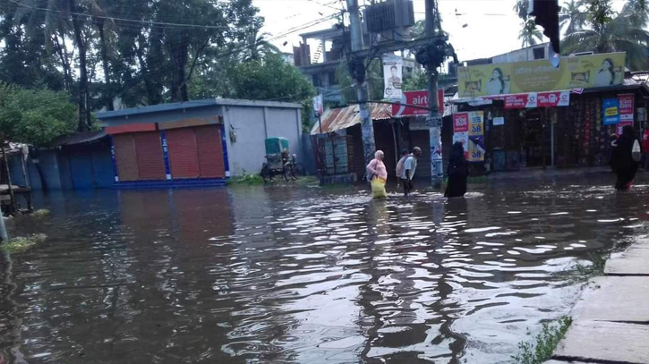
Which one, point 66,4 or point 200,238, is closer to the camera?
point 200,238

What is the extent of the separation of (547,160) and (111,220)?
50.2 ft

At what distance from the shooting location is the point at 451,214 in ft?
38.4

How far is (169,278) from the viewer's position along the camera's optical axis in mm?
7469

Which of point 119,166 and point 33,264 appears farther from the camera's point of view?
point 119,166

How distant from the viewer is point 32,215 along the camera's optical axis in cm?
1741

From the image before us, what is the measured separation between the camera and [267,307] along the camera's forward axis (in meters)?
5.89

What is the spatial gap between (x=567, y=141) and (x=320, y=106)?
31.5ft

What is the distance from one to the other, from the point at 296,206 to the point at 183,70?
66.3 ft

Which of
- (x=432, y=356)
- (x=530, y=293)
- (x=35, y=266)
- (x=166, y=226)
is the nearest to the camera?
(x=432, y=356)

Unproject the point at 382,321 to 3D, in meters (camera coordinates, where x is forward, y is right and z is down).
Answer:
(5.17, 0.54, 1.30)

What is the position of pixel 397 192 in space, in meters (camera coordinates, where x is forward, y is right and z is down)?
(17.22, 2.24, 0.33)

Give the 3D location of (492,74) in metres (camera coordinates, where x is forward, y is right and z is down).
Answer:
(19.77, 5.98, -3.81)

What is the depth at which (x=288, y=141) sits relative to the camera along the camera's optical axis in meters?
30.9

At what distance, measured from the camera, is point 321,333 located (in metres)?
4.97

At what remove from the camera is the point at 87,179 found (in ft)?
113

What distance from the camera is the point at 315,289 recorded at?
254 inches

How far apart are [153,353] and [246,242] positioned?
5286mm

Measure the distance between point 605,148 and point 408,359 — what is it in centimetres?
1831

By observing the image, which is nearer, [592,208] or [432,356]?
[432,356]

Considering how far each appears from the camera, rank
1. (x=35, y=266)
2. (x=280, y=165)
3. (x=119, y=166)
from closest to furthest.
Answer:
(x=35, y=266)
(x=280, y=165)
(x=119, y=166)

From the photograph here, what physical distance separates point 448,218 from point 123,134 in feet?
80.7

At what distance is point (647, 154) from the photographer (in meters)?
18.6
